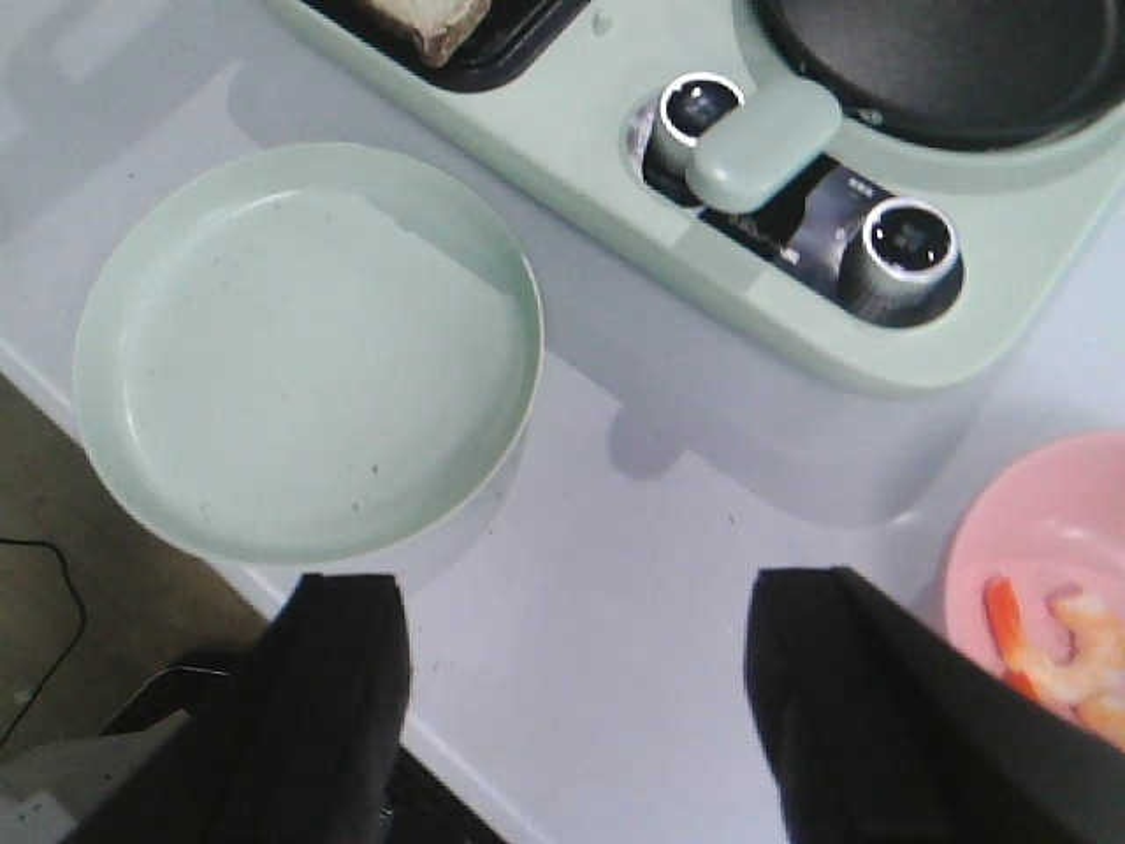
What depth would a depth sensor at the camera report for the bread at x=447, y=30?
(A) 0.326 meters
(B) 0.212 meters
A
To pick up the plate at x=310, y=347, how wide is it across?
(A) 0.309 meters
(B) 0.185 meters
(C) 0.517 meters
B
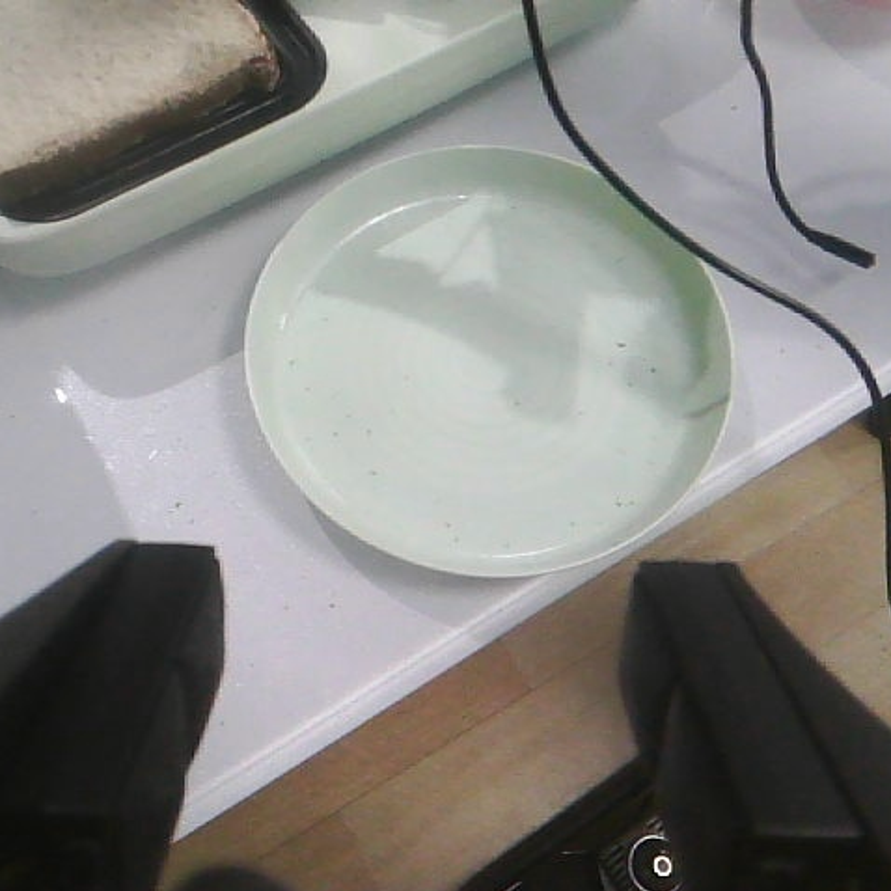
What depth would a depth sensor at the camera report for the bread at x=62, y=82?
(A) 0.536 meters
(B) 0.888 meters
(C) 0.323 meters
C
